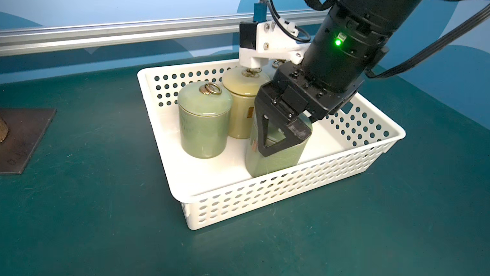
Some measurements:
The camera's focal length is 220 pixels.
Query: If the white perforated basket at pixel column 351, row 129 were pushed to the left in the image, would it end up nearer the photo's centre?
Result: yes
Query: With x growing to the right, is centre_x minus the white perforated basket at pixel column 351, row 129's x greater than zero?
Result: no
